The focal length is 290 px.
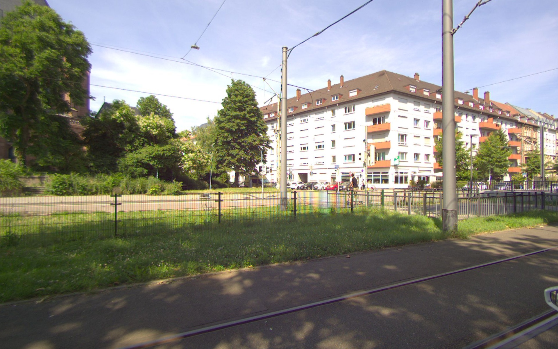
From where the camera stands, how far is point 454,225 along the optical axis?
26.9ft

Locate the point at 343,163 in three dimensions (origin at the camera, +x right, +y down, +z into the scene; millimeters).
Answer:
(11519, -2264, 52524)

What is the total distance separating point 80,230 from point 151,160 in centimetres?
2544

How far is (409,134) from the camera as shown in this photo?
48.4 meters

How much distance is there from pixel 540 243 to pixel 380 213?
437 centimetres

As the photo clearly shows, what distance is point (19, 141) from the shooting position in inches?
1083

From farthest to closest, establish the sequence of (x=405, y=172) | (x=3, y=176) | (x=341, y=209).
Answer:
(x=405, y=172)
(x=3, y=176)
(x=341, y=209)

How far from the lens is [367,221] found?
341 inches

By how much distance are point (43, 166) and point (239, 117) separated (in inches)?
938

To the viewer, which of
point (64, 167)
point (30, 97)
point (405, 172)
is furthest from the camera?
point (405, 172)

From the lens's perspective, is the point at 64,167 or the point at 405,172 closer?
the point at 64,167

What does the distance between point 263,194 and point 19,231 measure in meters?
22.6

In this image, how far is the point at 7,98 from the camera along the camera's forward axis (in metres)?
25.2

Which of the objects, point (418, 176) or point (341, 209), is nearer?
point (341, 209)

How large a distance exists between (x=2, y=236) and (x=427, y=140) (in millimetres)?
55961

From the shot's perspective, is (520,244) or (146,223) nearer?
(520,244)

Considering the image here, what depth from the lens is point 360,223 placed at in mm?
8384

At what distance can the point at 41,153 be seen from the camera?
26.7m

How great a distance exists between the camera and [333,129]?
5434 cm

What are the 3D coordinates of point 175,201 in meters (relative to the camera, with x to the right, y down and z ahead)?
(-7.64, 1.73, 20.59)

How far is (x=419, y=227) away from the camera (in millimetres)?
8346

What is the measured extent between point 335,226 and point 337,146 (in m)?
47.0

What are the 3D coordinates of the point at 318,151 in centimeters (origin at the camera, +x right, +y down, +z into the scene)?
(748, -485, 5701)
